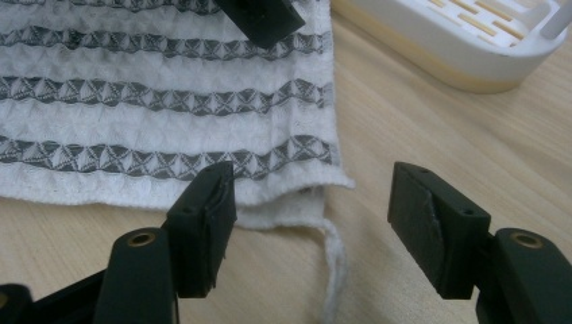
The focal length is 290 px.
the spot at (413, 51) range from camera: 15.5 centimetres.
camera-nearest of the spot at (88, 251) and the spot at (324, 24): The spot at (88, 251).
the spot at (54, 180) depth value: 11.5 centimetres.
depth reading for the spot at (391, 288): 10.8 centimetres.
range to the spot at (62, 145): 12.2 centimetres.
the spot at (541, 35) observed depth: 13.3 centimetres.
